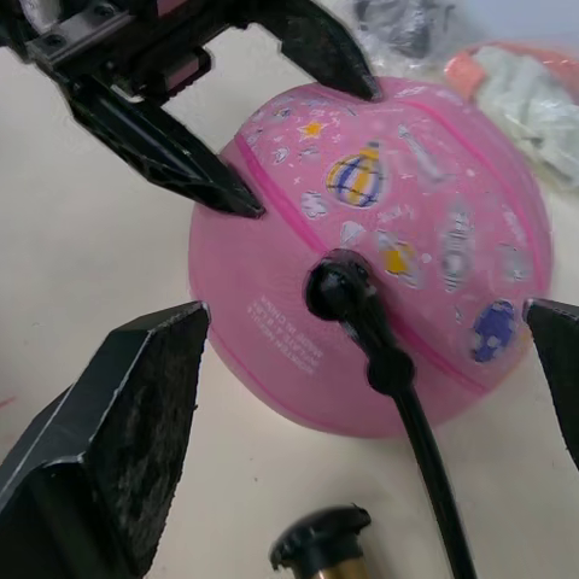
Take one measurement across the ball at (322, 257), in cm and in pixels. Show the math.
True span ≈ 16.4 cm
Endpoints: (189, 257), (551, 257)
Span in pixels = 551 - 189 = 362 px
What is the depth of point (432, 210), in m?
0.18
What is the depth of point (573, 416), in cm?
8.4
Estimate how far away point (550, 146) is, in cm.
42.8
